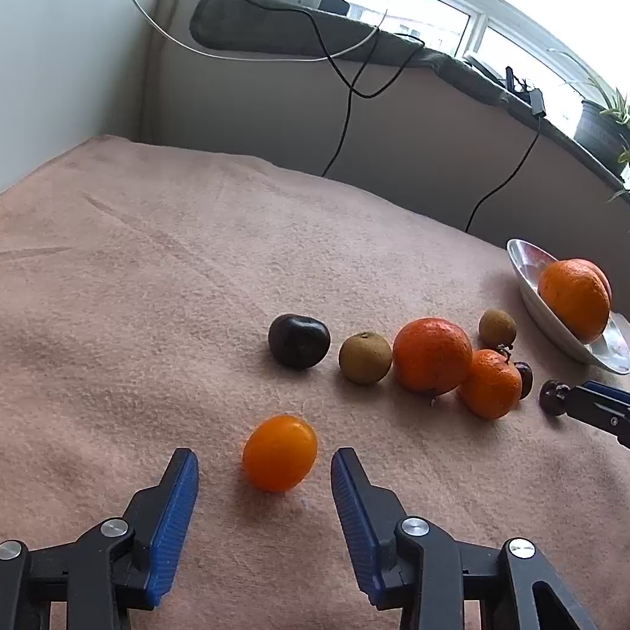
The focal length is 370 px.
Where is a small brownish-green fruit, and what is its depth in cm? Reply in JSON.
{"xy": [367, 352], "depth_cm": 15.9}
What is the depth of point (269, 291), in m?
0.200
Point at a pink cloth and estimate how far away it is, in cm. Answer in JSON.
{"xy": [84, 333], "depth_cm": 15.1}
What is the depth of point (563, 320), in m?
0.219
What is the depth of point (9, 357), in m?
0.133
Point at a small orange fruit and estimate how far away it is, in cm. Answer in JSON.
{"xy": [280, 452], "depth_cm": 11.6}
